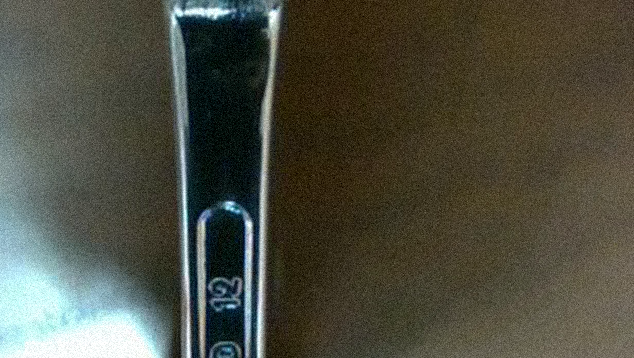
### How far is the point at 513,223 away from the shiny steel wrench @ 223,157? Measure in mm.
39 millimeters.

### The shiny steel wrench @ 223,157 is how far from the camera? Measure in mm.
74 millimeters.

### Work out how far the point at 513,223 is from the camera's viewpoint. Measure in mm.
90 millimeters.

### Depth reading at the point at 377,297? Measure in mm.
92 millimeters.

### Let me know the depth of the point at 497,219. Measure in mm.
89 millimeters.

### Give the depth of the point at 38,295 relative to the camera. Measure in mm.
85 millimeters.

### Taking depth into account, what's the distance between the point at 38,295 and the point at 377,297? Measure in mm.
46 millimeters.

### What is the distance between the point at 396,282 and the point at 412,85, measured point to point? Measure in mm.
27 millimeters.

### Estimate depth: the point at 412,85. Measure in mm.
81 millimeters.

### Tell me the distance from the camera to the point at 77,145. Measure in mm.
78 millimeters.

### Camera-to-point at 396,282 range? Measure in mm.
91 millimeters.

